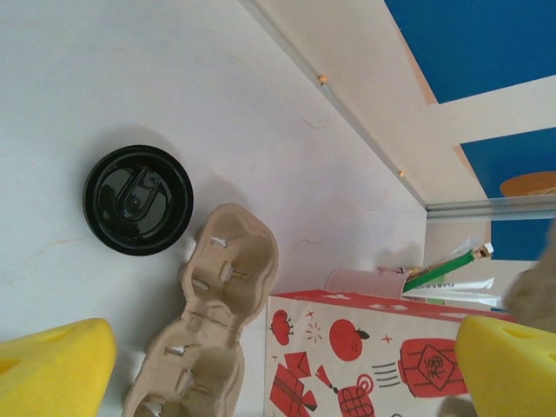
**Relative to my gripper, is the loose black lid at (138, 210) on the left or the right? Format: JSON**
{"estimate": "left"}

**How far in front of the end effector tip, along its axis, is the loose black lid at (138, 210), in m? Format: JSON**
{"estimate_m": 0.189}

